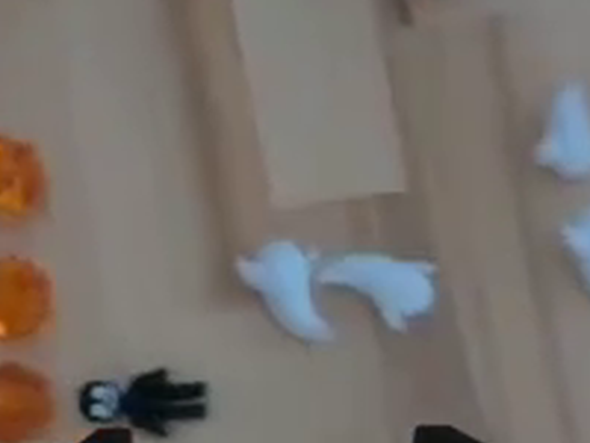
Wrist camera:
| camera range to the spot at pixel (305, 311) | 27.0 cm |
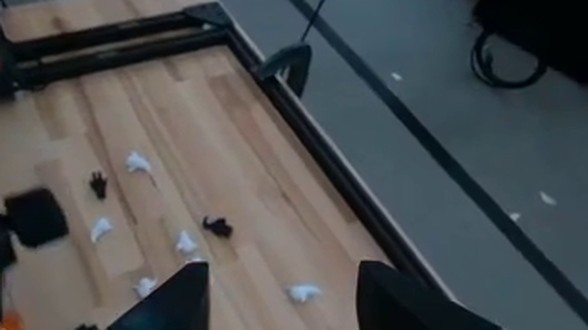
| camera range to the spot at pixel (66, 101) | 69.3 cm |
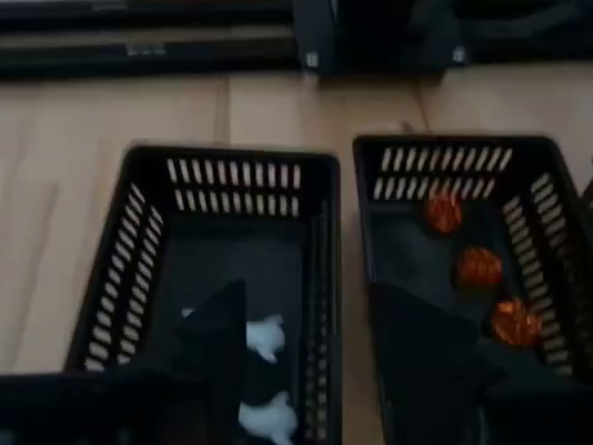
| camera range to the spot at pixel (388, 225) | 25.8 cm |
